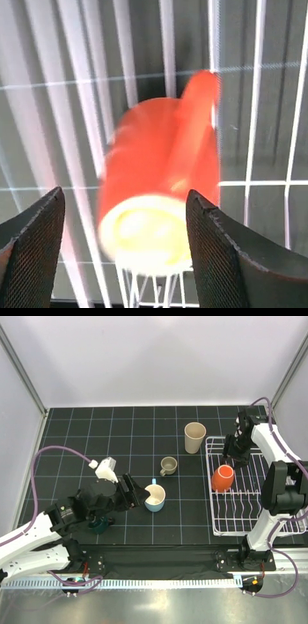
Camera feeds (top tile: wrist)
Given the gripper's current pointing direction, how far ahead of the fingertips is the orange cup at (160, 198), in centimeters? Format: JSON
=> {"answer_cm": 1.5}
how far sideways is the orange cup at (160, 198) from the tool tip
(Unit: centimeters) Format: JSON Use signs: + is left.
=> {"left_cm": -1.8}
